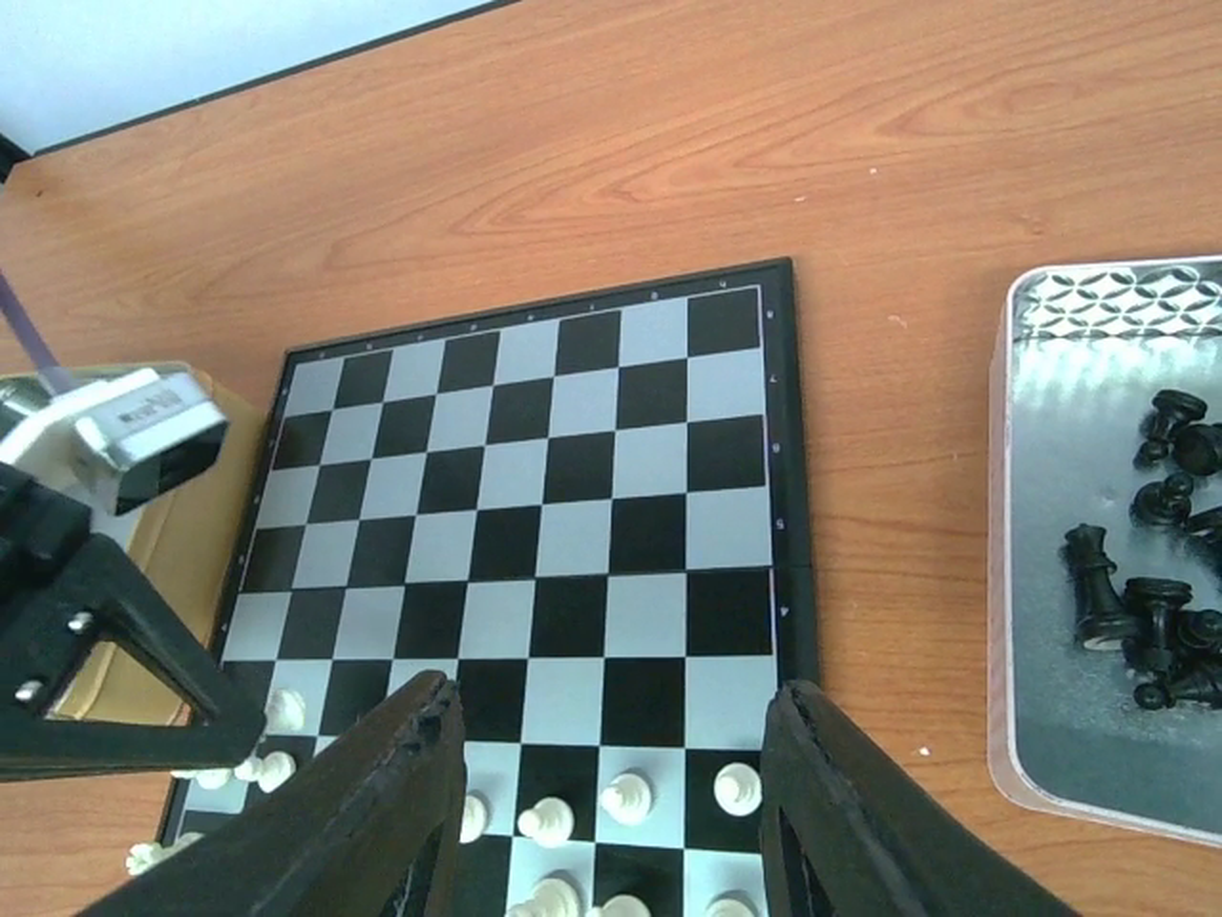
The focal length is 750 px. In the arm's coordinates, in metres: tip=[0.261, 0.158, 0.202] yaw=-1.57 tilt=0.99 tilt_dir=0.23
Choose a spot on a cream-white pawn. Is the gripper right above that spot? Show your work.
Cream-white pawn: pixel (736, 788)
Spot straight below the gripper: (812, 784)
Offset right in the picture ≈ -0.021 m
Offset up in the picture ≈ -0.002 m
Picture right, in the arm's axes = (cos(yaw), sin(yaw)) = (cos(-1.57), sin(-1.57)) = (0.001, -1.000)
Picture up, in the arm's axes = (-sin(yaw), cos(yaw)) = (1.000, 0.001)
Move = offset right × picture right + offset up × picture up = -0.021 × (0.001, -1.000) + (-0.002) × (1.000, 0.001) = (-0.002, 0.021) m
Target = tip + move = (0.261, 0.158) + (-0.002, 0.021) = (0.259, 0.179) m
Distance to move = √((-0.002)² + 0.021²) = 0.021 m
Lined up (within 0.02 m)? 0.021 ≥ 0.02, so no
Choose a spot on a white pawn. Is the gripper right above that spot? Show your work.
White pawn: pixel (545, 822)
Spot straight below the gripper: (812, 784)
Offset right in the picture ≈ -0.089 m
Offset up in the picture ≈ -0.012 m
Picture right, in the arm's axes = (cos(yaw), sin(yaw)) = (cos(-1.57), sin(-1.57)) = (0.001, -1.000)
Picture up, in the arm's axes = (-sin(yaw), cos(yaw)) = (1.000, 0.001)
Move = offset right × picture right + offset up × picture up = -0.089 × (0.001, -1.000) + (-0.012) × (1.000, 0.001) = (-0.012, 0.089) m
Target = tip + move = (0.261, 0.158) + (-0.012, 0.089) = (0.249, 0.247) m
Distance to move = √((-0.012)² + 0.089²) = 0.090 m
Lined up (within 0.02 m)? 0.090 ≥ 0.02, so no
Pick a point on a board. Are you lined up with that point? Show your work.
Board: pixel (541, 501)
Spot straight below the gripper: (812, 784)
Offset right in the picture ≈ -0.099 m
Offset up in the picture ≈ 0.113 m
Picture right, in the arm's axes = (cos(yaw), sin(yaw)) = (cos(-1.57), sin(-1.57)) = (0.001, -1.000)
Picture up, in the arm's axes = (-sin(yaw), cos(yaw)) = (1.000, 0.001)
Move = offset right × picture right + offset up × picture up = -0.099 × (0.001, -1.000) + 0.113 × (1.000, 0.001) = (0.113, 0.099) m
Target = tip + move = (0.261, 0.158) + (0.113, 0.099) = (0.374, 0.257) m
Distance to move = √(0.113² + 0.099²) = 0.150 m
Lined up (within 0.02 m)? 0.150 ≥ 0.02, so no
